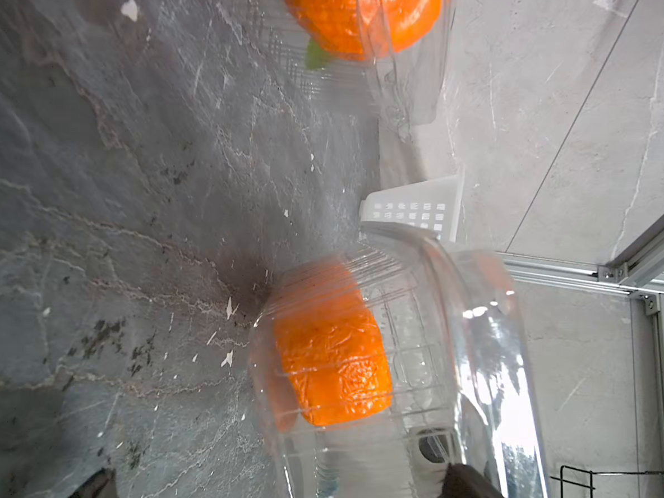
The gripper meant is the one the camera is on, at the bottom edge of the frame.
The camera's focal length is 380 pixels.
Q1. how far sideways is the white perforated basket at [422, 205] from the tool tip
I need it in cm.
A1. Maybe 14.8 cm to the right.

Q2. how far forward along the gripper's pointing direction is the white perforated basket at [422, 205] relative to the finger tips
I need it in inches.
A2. Around 13.1 in forward.

